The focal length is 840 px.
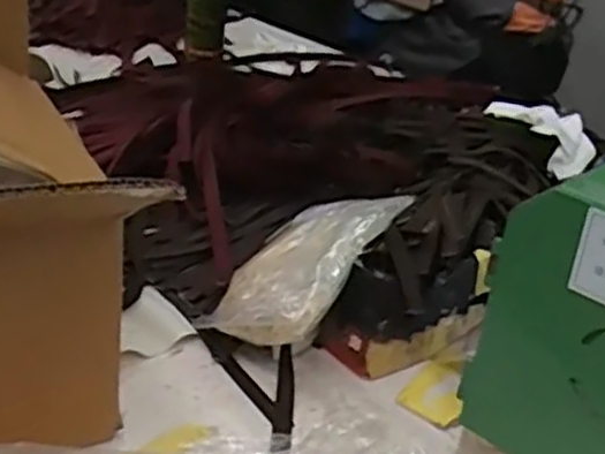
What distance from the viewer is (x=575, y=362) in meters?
0.38

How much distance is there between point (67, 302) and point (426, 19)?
1.61 metres

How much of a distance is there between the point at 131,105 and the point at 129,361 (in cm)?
48.5

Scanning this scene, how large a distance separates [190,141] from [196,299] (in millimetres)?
261

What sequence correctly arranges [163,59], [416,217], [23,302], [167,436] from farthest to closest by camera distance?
[163,59] > [416,217] > [167,436] > [23,302]

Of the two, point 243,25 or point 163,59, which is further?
point 243,25

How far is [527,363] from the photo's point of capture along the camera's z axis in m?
0.40

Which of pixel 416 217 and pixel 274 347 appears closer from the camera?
pixel 274 347

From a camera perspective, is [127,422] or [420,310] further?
[420,310]

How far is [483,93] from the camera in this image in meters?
1.25

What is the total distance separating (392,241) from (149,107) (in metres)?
0.45

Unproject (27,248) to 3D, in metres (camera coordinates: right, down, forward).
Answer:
(-0.169, 0.013, 0.523)

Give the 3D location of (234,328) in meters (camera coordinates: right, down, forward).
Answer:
(-0.057, 0.086, 0.707)

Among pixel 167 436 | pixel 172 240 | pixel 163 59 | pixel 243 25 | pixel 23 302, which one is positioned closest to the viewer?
pixel 23 302

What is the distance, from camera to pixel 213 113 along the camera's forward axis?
1.01 meters

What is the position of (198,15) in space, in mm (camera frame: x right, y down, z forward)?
(-162, -331, 1319)

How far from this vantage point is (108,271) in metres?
0.57

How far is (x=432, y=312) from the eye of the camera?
0.75 metres

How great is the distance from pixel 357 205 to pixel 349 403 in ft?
0.63

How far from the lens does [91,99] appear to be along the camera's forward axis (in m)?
1.13

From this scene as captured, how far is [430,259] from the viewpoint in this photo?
0.76 metres

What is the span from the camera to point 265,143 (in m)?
1.02

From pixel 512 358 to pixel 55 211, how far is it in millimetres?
277
